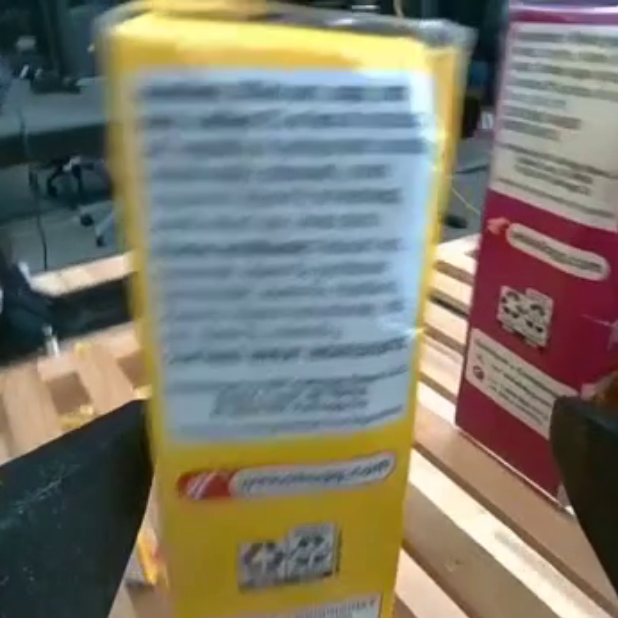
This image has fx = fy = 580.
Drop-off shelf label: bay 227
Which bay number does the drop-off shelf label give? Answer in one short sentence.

The label gives bay 227.

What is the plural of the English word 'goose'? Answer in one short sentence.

The plural of 'goose' is 'geese'.

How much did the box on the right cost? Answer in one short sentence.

I can't tell its price from this photo.

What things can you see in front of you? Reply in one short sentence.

I can see two printed boxes, a slatted wooden surface and the dark fingers of my gripper.

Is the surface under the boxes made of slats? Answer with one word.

Yes

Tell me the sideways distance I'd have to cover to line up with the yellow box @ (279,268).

1.4cm to the left

